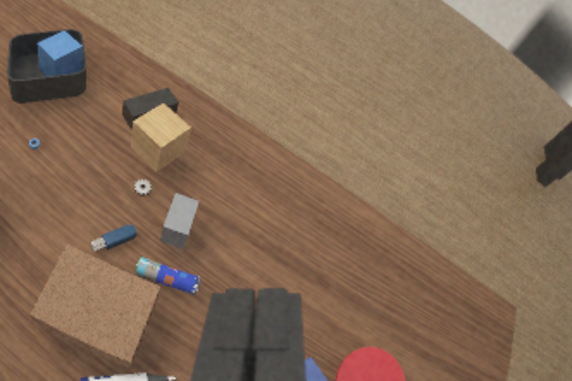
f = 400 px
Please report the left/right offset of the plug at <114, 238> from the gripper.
left 180 millimeters

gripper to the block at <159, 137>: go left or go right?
left

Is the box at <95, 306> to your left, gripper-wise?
yes

